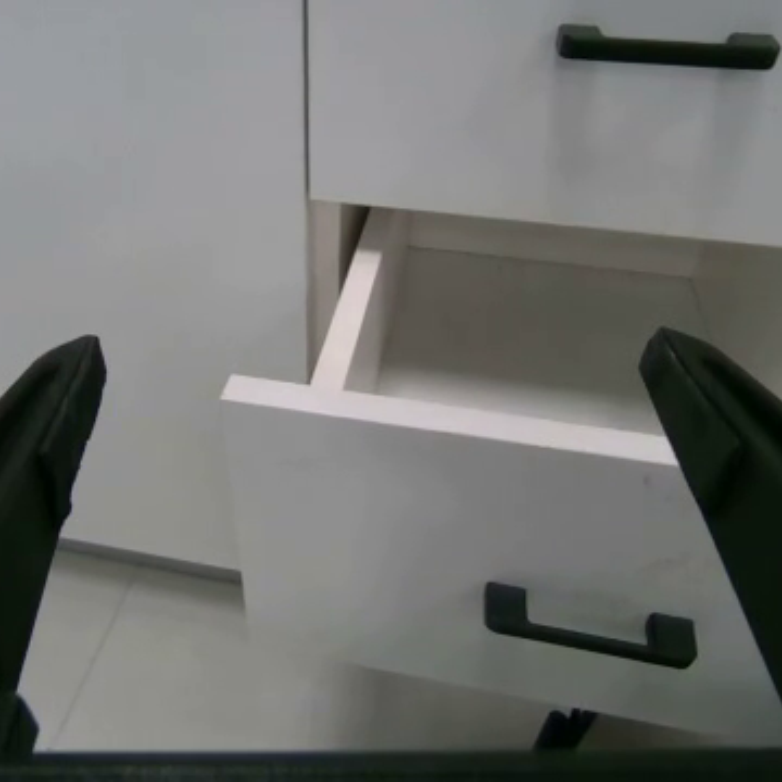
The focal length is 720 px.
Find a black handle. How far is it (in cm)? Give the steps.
Pixel: (748, 53)
Edges: (557, 42), (778, 53)
Span in the image = sqrt((778 - 557)**2 + (53 - 42)**2) = 221 px
True span ~ 10.2 cm
Distance = focal length * true span / span in the image = 720 * 10.2 / 221 = 33.2 cm
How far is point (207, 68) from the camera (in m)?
0.393
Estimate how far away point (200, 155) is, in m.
0.424
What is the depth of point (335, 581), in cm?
36.0
